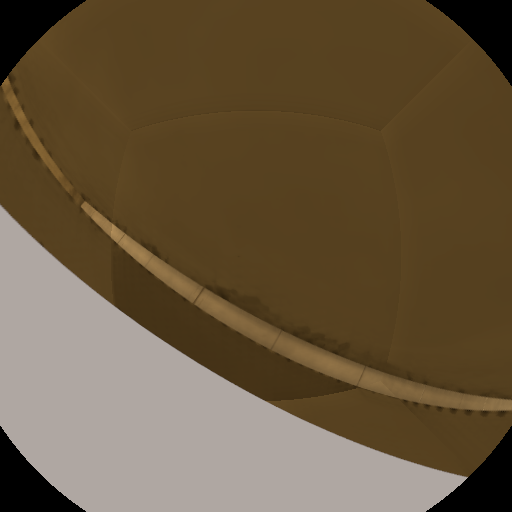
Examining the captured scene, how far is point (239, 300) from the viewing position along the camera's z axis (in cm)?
51.1

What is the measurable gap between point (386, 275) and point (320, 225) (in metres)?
0.061

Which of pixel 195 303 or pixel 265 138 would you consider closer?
pixel 265 138

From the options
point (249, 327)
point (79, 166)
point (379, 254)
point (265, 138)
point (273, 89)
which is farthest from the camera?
point (249, 327)

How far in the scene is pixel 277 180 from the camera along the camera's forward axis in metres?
0.095

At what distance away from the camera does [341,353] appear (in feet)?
1.551

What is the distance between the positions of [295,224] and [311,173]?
0.043 m

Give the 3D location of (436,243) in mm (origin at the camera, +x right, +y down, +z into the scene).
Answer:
(93, -6, 63)

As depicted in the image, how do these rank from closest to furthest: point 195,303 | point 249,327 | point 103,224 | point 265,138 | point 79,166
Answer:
point 265,138, point 79,166, point 249,327, point 195,303, point 103,224

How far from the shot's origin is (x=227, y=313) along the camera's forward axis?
664mm

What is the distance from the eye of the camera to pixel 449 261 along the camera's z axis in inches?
2.48

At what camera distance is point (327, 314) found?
0.234 m

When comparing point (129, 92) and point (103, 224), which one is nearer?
point (129, 92)

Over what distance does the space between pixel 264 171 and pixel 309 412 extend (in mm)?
102

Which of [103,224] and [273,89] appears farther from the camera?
[103,224]

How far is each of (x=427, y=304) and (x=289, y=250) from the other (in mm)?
129

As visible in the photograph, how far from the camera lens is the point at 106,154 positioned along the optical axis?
0.171 metres

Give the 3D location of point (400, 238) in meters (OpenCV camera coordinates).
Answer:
(0.077, -0.009, 0.078)

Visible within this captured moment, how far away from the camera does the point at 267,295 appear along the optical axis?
1.004 feet

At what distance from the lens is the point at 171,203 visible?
195 mm

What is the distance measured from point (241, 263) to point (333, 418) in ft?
0.741

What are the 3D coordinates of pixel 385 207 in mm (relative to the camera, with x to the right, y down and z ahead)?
(61, -23, 70)

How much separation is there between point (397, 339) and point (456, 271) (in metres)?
0.175
